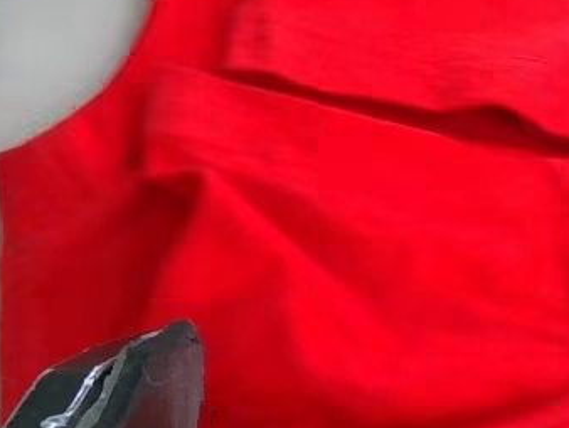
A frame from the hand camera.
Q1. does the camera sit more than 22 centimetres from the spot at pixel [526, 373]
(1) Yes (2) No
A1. 2

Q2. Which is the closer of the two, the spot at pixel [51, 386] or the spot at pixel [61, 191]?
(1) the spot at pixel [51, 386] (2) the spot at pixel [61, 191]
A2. 1

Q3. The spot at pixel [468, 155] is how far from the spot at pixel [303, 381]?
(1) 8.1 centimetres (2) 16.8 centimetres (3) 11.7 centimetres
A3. 1

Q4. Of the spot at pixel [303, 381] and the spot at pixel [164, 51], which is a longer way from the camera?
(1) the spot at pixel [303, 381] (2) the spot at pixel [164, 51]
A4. 2

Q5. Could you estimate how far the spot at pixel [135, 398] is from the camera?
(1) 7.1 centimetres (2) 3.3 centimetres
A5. 1

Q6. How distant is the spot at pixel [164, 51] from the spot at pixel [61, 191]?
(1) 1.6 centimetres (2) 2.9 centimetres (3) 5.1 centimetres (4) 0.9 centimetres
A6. 3

